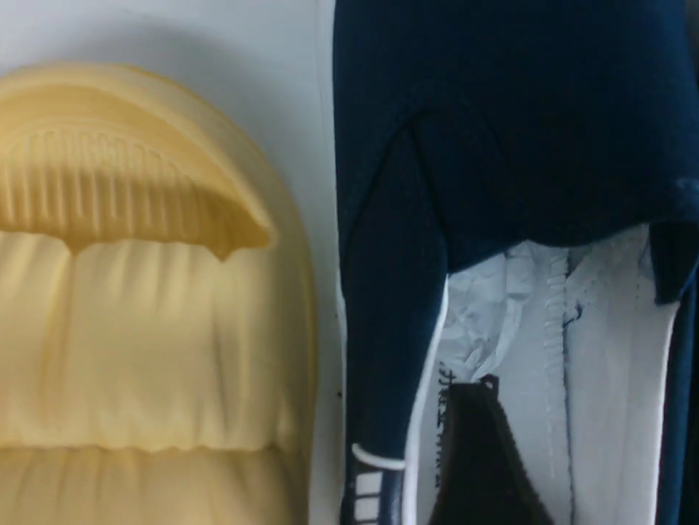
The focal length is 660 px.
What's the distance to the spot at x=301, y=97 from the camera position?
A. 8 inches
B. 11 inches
A
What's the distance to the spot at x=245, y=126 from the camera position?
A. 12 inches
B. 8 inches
B
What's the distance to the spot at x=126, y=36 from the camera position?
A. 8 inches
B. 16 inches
A
